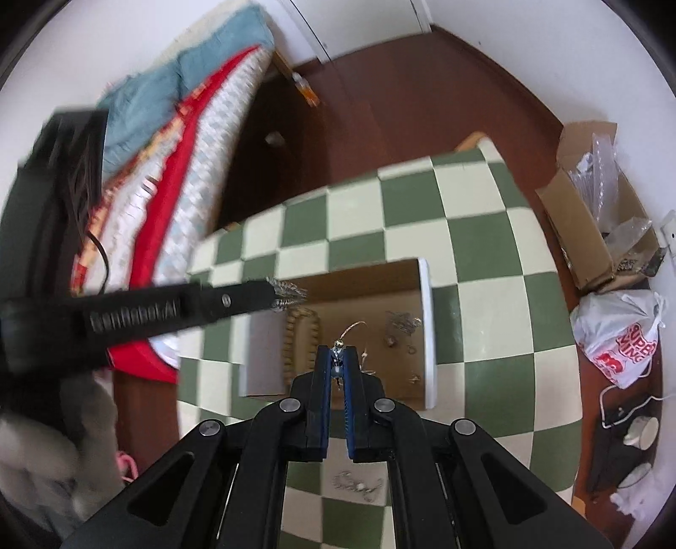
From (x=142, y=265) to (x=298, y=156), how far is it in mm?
894

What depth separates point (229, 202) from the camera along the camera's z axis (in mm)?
1214

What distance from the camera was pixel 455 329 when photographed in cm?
23.4

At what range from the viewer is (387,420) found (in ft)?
0.224

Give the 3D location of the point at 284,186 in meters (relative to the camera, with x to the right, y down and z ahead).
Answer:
(-0.225, -0.442, 1.071)

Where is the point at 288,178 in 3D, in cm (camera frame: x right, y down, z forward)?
(-21.2, -48.7, 108.2)

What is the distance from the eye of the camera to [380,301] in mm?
275

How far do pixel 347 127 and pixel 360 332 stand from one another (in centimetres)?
110.4

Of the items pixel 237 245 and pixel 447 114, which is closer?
pixel 237 245

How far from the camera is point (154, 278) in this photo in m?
0.457

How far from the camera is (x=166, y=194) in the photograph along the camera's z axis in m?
0.543

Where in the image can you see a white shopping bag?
[625, 338]

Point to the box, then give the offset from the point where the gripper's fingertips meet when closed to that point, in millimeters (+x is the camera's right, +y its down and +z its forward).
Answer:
(425,330), offset (63, -5, 51)

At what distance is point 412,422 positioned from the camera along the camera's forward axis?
0.065m

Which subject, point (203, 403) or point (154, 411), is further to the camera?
point (154, 411)

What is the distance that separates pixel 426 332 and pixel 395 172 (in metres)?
0.233

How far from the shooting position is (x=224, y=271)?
0.399 m

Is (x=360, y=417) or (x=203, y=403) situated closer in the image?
(x=360, y=417)

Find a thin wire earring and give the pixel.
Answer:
[339,345]

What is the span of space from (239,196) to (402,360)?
1.223 m
